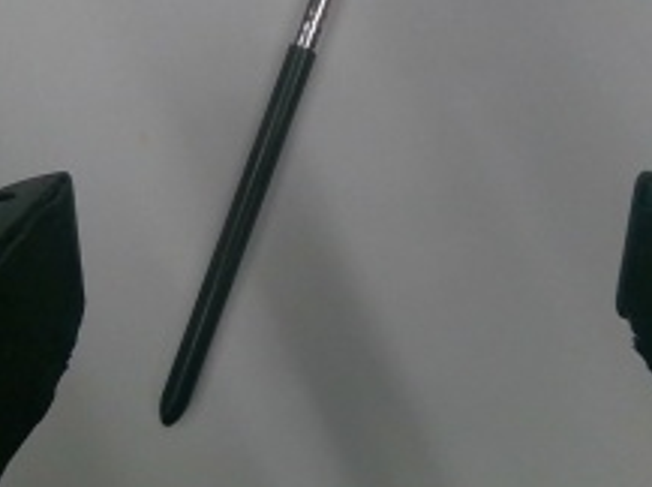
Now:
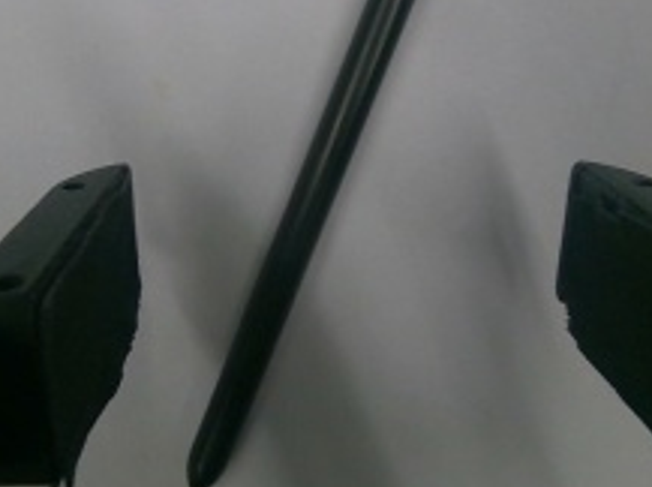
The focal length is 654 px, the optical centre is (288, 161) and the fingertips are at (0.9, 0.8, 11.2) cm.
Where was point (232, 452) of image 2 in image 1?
[196, 390]
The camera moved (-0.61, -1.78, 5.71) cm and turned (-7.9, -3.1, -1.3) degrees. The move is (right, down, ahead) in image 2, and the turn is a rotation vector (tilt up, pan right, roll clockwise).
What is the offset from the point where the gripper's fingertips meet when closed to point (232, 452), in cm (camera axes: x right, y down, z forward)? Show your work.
Same point in image 1: (196, 390)
Lens distortion: small
With the camera's turn undone = (196, 390) rotated by (7.9, 3.1, 1.3) degrees = (231, 290)
Shift in y = 290 - 452 = -162 px
Pixels from centre = 290 - 161 = 129 px
Depth = (focal length * move down - pixels from centre * move ahead) / shift = (654 * (-1.78) - 129 * 5.71) / (-162) = (-1164.12 - 736.59) / (-162) = -1900.71 / (-162) = 11.7 cm
Right of the camera = (x - centre x) * depth / focal length = (232 - 288) * 11.7 / 654 = -1.0 cm
Down from the camera = (y - centre y) * depth / focal length = (452 - 161) * 11.7 / 654 = 5.2 cm
Offset = (right, down, depth) - fingertips = (-1.0, 5.2, 11.7) - (0.9, 0.8, 11.2) = (-1.9, 4.4, 0.5) cm
Between the fingers? no
